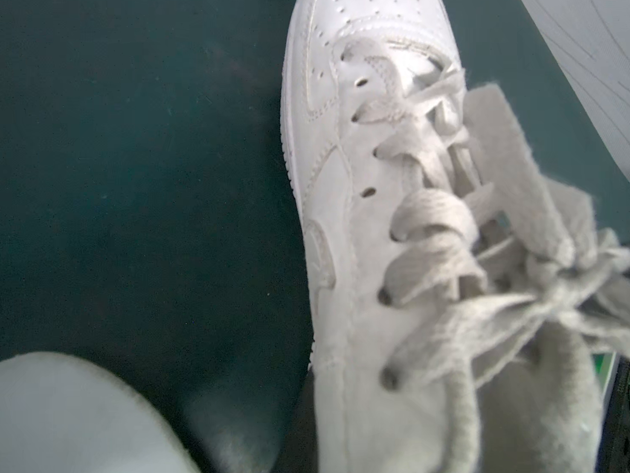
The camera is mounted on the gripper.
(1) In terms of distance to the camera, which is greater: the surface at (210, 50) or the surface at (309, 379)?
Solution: surface at (210, 50)
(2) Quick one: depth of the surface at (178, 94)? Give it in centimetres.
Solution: 15.1
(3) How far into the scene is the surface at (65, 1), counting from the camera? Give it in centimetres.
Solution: 13.9
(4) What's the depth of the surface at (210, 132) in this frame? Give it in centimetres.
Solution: 15.4
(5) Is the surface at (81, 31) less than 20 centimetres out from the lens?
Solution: yep
